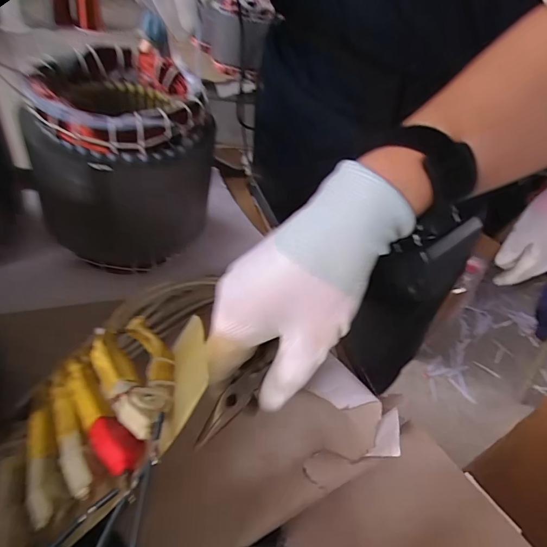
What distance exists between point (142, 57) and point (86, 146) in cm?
13.0

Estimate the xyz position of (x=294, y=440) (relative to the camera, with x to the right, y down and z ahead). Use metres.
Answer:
(0.015, 0.118, 0.281)

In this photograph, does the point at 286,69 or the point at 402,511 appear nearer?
the point at 402,511

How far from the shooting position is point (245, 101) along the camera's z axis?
3.832 feet

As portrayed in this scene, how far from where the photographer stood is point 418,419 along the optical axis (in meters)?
1.387

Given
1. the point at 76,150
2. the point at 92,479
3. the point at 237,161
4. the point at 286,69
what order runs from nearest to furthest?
the point at 92,479 → the point at 76,150 → the point at 286,69 → the point at 237,161

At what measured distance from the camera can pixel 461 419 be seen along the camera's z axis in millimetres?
1399

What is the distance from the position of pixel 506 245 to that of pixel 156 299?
0.462 metres

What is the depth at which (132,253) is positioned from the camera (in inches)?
14.18

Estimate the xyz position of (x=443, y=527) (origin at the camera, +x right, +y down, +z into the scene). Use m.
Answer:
(0.108, 0.161, 0.254)

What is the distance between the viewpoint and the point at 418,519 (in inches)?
10.11

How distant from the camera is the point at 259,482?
25.1 cm

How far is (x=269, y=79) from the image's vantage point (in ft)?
1.628

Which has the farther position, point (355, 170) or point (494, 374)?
point (494, 374)

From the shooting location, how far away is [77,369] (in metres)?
0.221

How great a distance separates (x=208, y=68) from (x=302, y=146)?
0.684m

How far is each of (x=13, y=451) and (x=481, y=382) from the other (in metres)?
1.615

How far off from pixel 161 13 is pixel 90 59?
0.074 m

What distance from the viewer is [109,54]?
358mm

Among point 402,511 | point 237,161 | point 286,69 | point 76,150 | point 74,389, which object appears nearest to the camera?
point 74,389

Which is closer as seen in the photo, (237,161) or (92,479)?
(92,479)

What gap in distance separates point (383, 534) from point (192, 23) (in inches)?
15.88

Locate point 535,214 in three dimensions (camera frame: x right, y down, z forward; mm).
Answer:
(331, -75, 505)
